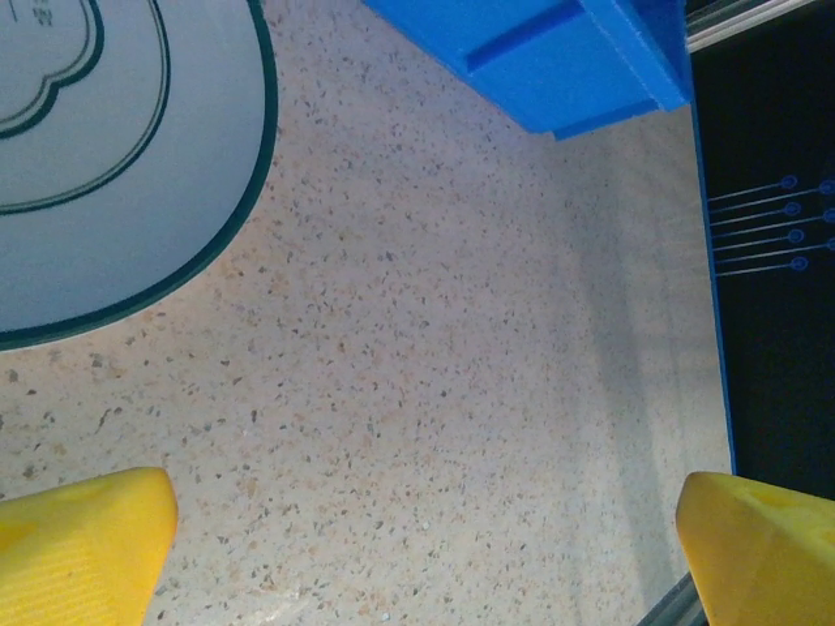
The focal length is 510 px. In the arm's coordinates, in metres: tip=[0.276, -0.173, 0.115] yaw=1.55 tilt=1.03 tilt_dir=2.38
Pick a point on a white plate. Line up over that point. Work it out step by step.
White plate: at (140, 103)
Going straight down, the gripper lands at: (185, 463)
Gap right in the picture: about -0.027 m
Gap up in the picture: about 0.114 m
Picture right, in the arm's axes = (cos(yaw), sin(yaw)) = (cos(1.55), sin(1.55)) = (0.021, 1.000)
Picture up, in the arm's axes = (-sin(yaw), cos(yaw)) = (-1.000, 0.021)
Move = gap right * picture right + gap up * picture up = -0.027 * (0.021, 1.000) + 0.114 * (-1.000, 0.021) = (-0.115, -0.025) m
Goal = tip + move = (0.276, -0.173) + (-0.115, -0.025) = (0.161, -0.198) m
Length of the move = sqrt((-0.115)^2 + (-0.025)^2) = 0.118 m
Already lined up (within 0.02 m)? 0.118 >= 0.02, so no
